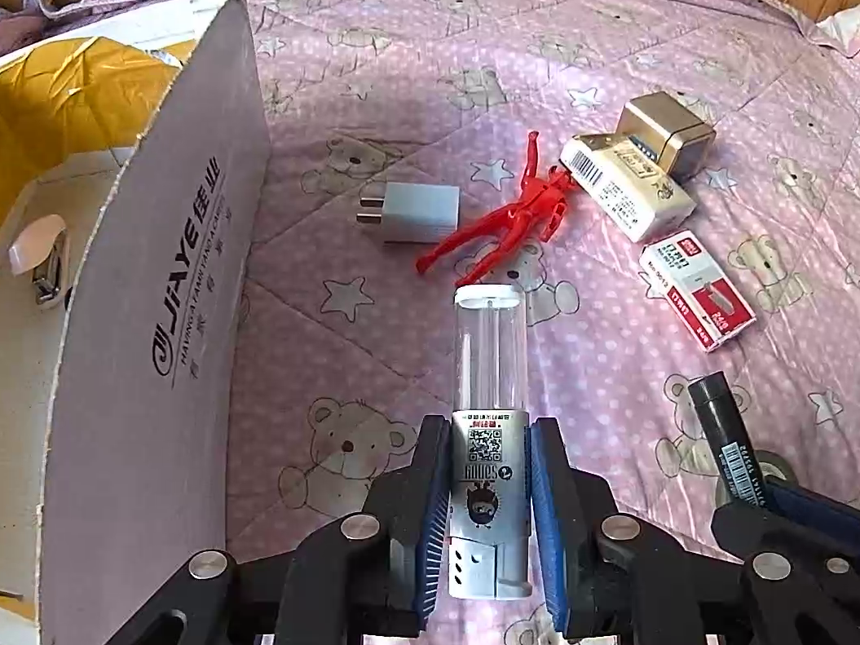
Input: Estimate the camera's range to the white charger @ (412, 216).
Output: Approx. 26.5 cm.
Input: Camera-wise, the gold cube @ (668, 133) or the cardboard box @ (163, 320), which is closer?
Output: The cardboard box.
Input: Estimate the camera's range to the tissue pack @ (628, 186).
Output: Approx. 27.9 cm.
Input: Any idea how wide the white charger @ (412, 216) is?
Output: Approx. 3.5 cm.
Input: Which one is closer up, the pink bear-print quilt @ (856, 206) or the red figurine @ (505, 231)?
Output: The red figurine.
